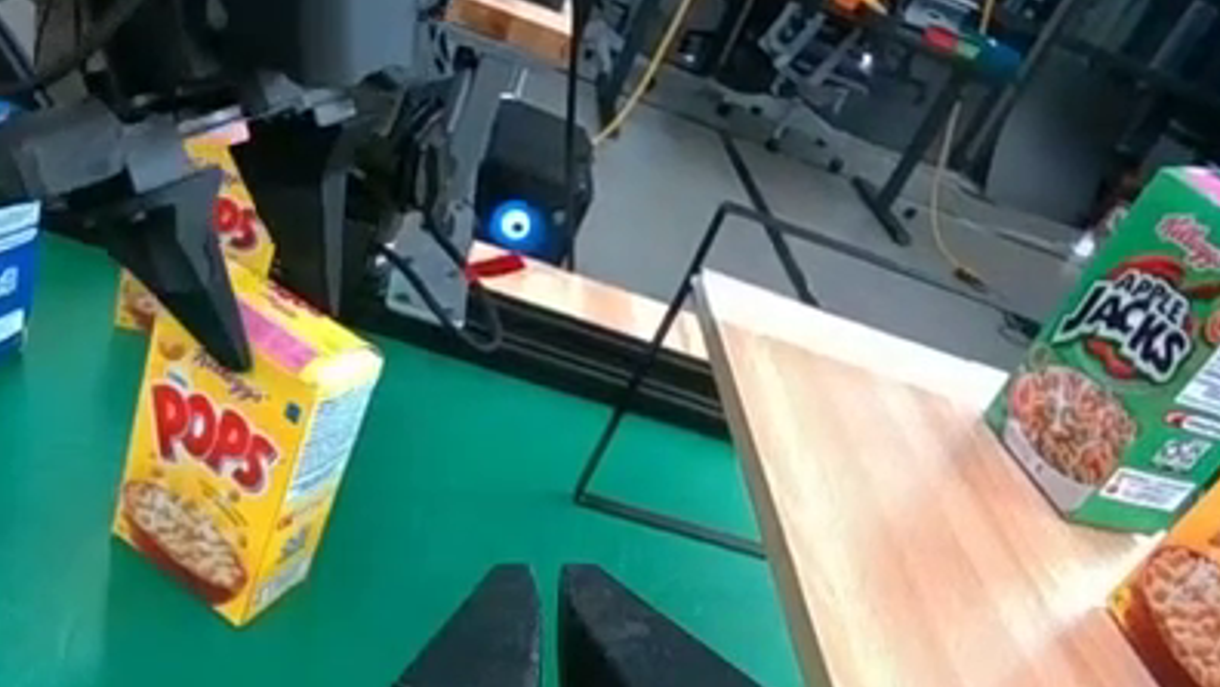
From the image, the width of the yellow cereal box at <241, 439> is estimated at 8.1 centimeters.
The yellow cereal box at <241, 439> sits 36.7 centimeters from the camera.
